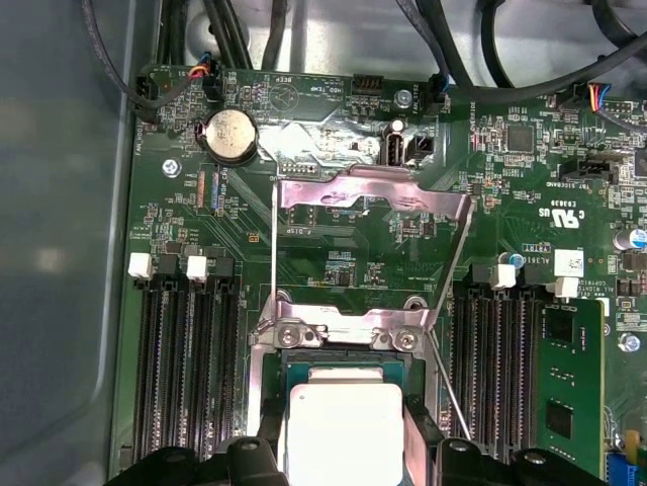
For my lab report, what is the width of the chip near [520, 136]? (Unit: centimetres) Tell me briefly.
It measures about 1.2 centimetres.
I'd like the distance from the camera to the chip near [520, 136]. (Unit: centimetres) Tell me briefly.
17.2 centimetres from the camera.
